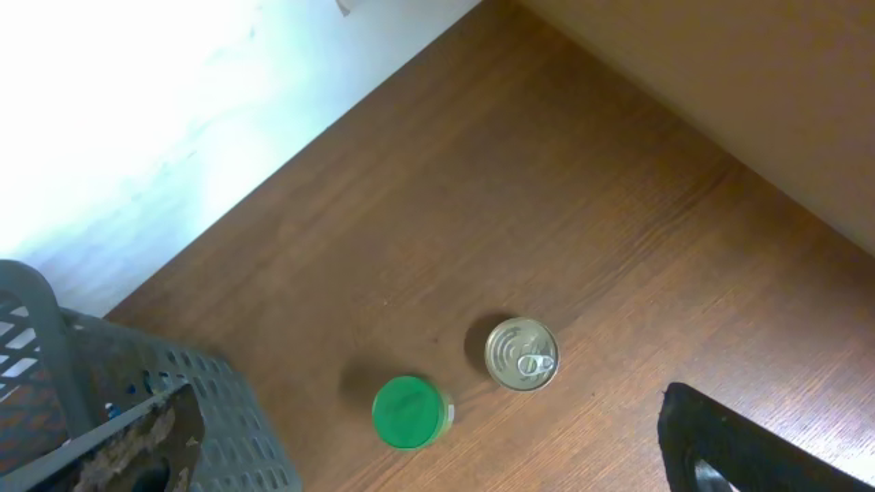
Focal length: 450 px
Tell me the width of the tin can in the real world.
about 7.4 cm

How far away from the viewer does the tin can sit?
about 45.7 cm

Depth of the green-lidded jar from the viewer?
about 41.2 cm

